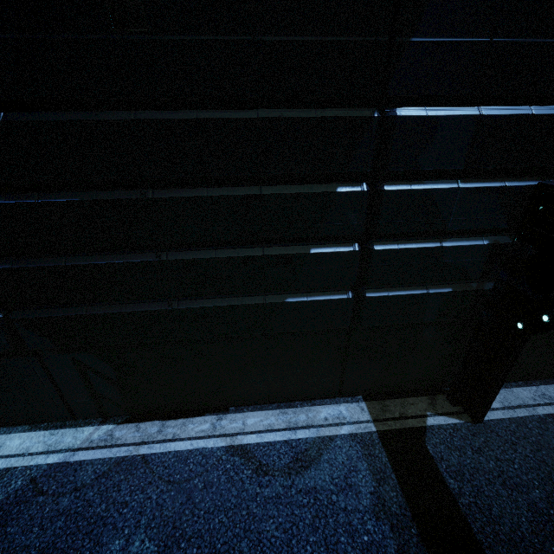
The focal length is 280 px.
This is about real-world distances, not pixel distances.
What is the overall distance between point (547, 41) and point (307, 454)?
742 centimetres

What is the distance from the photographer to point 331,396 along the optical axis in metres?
6.67

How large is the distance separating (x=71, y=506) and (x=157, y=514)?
156 cm

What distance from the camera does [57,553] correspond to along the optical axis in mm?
4293

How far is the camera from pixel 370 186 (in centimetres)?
438

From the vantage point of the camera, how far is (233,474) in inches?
206

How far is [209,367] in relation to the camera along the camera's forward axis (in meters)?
5.77

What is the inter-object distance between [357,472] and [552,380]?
5824 millimetres

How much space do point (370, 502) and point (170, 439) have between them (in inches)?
159

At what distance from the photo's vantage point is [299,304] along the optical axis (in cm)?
494

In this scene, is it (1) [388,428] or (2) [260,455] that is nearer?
(2) [260,455]

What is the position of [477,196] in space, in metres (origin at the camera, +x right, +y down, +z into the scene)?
(3.08, -1.24, 4.26)

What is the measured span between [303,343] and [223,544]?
11.3 ft

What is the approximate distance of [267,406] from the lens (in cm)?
647

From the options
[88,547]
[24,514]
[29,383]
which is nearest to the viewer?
[88,547]

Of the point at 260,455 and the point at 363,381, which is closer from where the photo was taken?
the point at 260,455

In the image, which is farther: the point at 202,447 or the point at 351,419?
the point at 351,419

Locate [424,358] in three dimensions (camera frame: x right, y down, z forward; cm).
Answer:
(333, 184, 625)

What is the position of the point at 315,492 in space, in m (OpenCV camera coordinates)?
(0.69, 3.85, 4.96)

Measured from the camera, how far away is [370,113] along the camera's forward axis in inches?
142

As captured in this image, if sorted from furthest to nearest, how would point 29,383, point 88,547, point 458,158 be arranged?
point 29,383
point 88,547
point 458,158

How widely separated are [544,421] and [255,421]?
6339 mm

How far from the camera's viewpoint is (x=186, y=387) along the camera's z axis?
5996 mm
